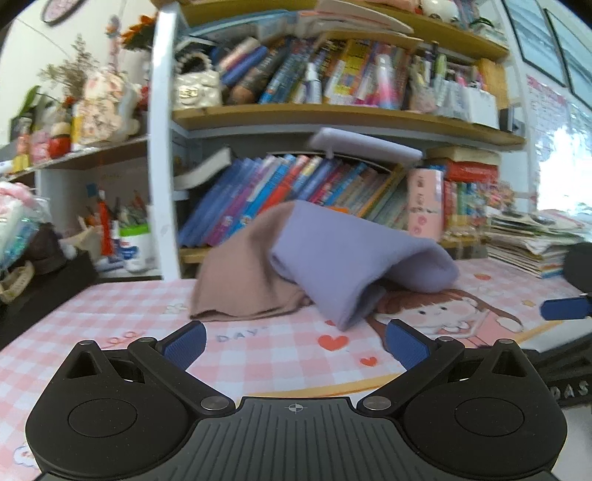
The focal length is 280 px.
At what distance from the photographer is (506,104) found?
1.713 ft

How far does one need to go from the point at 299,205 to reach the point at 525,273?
1.603 feet

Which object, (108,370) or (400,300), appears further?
(400,300)

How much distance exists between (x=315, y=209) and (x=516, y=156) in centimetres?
69.0

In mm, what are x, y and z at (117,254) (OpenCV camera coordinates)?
(-418, -3, 550)

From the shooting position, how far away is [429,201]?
0.54m

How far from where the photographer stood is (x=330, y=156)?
0.54 metres

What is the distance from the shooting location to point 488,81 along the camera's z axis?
51.9 cm

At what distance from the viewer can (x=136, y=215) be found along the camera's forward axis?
2.066 ft

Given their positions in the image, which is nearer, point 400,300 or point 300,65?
point 400,300

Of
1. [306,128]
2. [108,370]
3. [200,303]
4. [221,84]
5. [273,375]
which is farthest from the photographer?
[306,128]

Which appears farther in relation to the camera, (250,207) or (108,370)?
(250,207)

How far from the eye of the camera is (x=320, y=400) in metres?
0.06

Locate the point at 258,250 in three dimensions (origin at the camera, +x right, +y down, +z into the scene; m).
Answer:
(-0.055, -0.007, 0.392)

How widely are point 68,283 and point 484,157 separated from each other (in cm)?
104.7

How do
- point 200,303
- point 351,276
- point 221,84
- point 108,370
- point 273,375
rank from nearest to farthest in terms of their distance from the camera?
point 108,370, point 273,375, point 351,276, point 200,303, point 221,84

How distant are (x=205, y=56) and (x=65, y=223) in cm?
59.7

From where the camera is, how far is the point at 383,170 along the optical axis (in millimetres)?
588

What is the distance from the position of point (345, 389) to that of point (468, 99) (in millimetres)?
663

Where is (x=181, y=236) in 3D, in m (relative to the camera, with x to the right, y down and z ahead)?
(-0.254, -0.043, 0.570)

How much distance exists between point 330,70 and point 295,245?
0.45 meters

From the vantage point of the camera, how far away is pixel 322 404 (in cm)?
6.0

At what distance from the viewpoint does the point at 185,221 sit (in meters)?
0.58
